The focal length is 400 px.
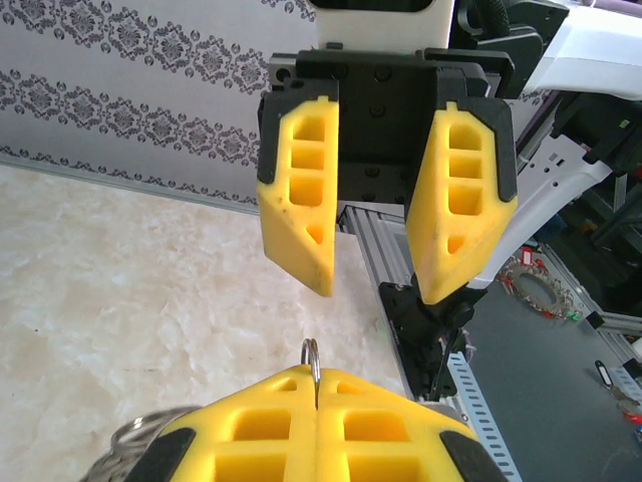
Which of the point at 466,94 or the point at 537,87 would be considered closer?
the point at 466,94

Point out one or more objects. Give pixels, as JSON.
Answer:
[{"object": "small silvery ring", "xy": [312, 360]}]

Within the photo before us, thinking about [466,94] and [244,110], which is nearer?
[466,94]

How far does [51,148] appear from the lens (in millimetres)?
659

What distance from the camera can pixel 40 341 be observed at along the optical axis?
0.410 meters

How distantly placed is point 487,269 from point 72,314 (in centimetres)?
48.5

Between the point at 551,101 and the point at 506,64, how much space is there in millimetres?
681

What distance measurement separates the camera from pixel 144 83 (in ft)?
2.004

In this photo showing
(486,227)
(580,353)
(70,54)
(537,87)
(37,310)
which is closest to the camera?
(486,227)

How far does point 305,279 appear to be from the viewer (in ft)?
0.420

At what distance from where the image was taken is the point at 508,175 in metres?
0.126

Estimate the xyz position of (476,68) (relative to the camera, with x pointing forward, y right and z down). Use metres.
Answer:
(0.149, 0.062, -0.067)

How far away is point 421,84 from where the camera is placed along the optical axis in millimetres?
151

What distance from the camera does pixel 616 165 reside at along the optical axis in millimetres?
377

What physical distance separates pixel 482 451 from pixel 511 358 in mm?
677

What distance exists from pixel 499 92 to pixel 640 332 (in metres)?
0.950

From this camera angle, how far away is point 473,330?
0.666 meters

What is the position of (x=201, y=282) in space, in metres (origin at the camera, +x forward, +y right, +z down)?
(0.542, -0.155, 0.053)
